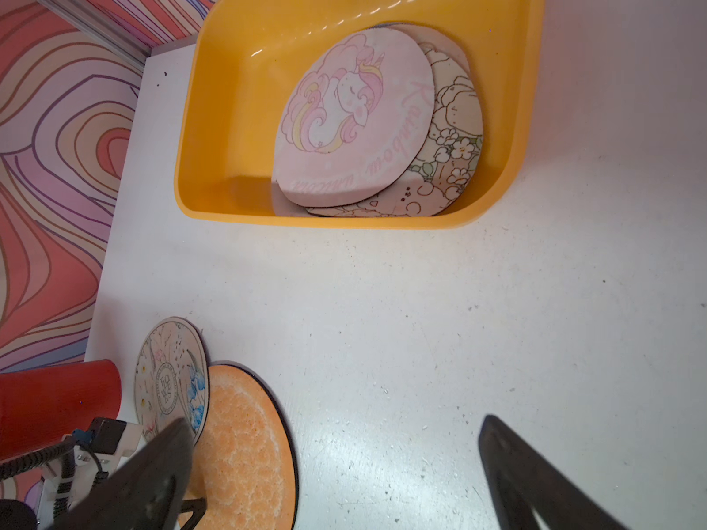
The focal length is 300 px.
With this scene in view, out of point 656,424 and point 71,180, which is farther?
point 71,180

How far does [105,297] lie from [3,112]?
0.304 metres

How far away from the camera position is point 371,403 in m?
0.281

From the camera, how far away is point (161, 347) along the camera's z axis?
419 mm

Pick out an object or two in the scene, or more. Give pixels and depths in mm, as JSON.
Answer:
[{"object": "unicorn coaster", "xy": [351, 119], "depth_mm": 293}, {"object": "yellow box", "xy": [213, 137], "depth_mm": 367}, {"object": "cream coaster", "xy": [456, 150], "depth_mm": 253}]

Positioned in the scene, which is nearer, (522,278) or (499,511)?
(499,511)

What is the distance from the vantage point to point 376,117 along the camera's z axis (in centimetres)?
28.2

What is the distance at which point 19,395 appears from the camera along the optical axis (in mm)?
370

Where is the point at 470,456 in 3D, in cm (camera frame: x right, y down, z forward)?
(9.3, 14.2, 24.1)

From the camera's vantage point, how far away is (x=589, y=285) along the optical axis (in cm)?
22.1

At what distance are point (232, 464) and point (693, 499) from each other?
388 mm

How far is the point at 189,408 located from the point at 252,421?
10.9 cm

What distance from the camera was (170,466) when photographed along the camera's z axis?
0.076 metres

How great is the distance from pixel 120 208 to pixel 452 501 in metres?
0.640

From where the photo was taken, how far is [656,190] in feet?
0.696

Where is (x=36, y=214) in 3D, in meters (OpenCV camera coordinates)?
(-0.549, -0.082, 0.491)

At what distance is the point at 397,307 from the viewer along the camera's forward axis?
0.919 ft

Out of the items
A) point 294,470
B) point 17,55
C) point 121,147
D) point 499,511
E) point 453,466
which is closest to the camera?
point 499,511
